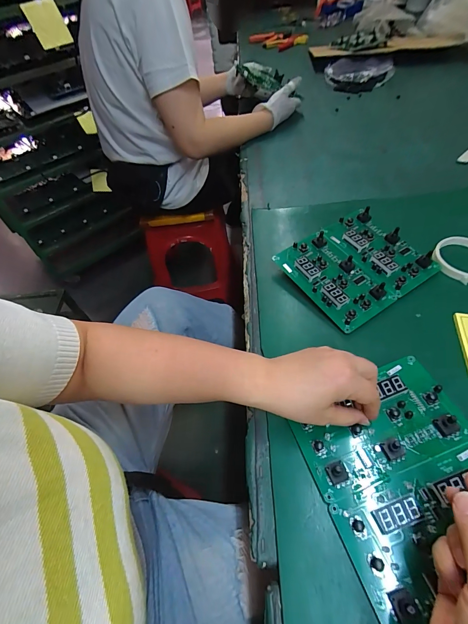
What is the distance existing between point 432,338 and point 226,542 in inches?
15.84

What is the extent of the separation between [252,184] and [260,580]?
0.69 m

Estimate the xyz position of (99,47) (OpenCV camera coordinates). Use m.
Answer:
(-0.288, -0.565, 0.659)

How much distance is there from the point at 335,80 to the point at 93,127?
0.82 metres

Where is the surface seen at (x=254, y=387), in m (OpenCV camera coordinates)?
(0.020, 0.072, 0.291)

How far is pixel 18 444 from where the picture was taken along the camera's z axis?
0.20 metres

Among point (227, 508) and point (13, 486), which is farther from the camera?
point (227, 508)

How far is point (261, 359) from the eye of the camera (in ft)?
1.02

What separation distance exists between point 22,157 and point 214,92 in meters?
0.79

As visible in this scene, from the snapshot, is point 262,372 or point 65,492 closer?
point 65,492

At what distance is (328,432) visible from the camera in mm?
335

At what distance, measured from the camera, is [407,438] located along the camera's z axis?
1.043 feet

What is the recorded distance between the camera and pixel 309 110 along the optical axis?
0.92m

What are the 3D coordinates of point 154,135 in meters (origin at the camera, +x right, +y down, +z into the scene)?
(-0.204, -0.455, 0.794)

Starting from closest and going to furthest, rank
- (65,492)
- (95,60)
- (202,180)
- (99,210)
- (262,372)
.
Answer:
(65,492)
(262,372)
(95,60)
(202,180)
(99,210)

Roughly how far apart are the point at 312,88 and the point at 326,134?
0.29 m

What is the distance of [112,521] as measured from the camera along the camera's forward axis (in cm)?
22.7

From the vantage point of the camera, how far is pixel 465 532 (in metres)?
0.20

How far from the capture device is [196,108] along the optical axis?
709 mm

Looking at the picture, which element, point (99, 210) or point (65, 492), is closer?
point (65, 492)

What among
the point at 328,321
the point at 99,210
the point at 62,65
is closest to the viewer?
the point at 328,321

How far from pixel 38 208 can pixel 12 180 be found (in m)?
0.12

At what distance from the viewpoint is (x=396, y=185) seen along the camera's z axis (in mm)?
714
